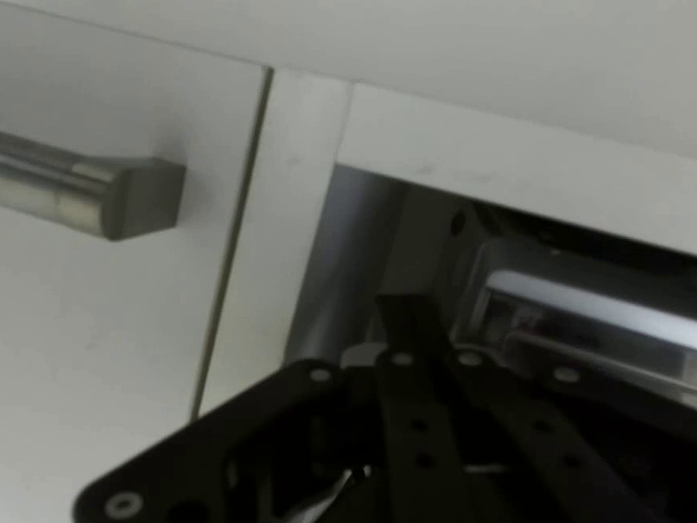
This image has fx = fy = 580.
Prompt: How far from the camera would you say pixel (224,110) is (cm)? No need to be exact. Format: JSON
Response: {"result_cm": 14}

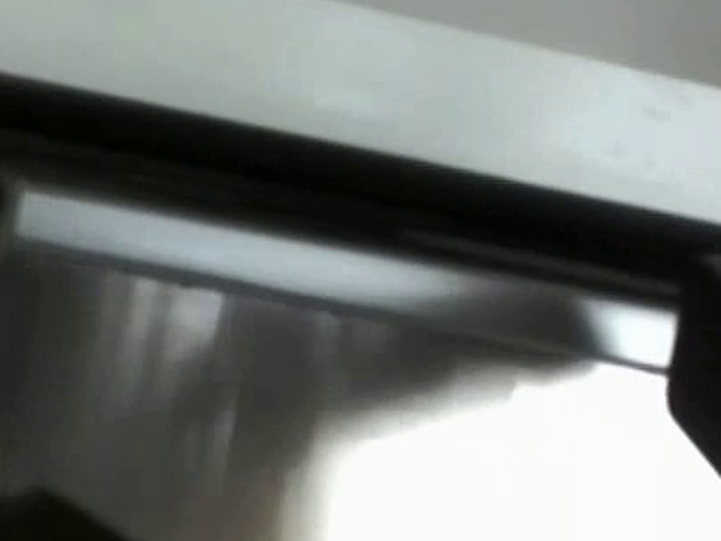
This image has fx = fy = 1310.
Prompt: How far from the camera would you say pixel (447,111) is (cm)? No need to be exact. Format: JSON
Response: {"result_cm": 17}

